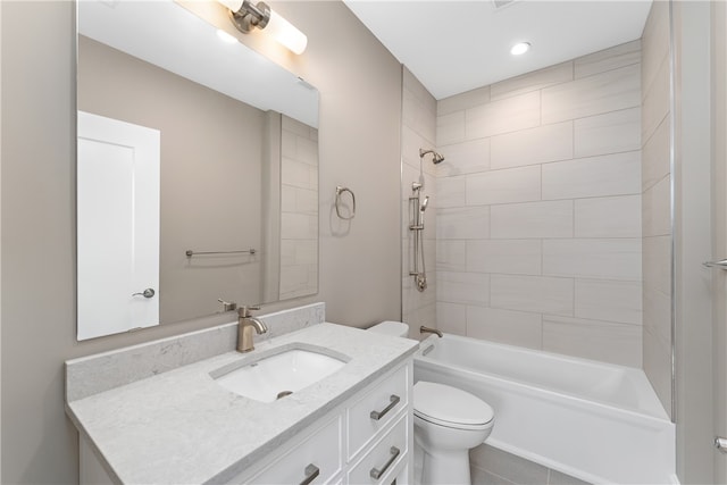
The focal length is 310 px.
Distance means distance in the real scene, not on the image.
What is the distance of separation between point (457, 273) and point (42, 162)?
2549 millimetres

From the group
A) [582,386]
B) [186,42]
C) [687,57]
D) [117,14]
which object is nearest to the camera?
[117,14]

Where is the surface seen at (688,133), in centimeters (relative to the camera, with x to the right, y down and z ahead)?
(135, -45, 128)

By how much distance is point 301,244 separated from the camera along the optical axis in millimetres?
1452

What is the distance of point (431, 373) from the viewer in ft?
6.46

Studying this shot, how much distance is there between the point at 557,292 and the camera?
225cm

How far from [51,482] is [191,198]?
2.69ft

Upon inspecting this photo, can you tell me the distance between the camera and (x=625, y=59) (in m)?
2.03

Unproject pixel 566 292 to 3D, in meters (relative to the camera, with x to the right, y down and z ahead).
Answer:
(1.46, 0.36, 2.22)

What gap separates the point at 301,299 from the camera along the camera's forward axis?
1.44 m

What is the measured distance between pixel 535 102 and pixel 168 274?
8.65ft

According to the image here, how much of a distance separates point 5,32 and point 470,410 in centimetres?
205

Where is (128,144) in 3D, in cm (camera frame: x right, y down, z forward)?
(-69, -29, 90)

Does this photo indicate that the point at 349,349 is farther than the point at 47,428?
Yes

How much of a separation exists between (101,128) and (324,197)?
90 centimetres

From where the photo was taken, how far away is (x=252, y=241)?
4.07 ft

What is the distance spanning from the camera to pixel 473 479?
177 cm

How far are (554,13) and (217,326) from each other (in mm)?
2388

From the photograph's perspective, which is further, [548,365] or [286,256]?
[548,365]

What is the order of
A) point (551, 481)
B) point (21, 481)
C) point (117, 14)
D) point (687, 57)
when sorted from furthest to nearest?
point (551, 481) → point (687, 57) → point (117, 14) → point (21, 481)

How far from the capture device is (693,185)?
1.28 m

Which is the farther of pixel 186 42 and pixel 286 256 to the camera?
pixel 286 256

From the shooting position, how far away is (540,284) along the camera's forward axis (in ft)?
7.59
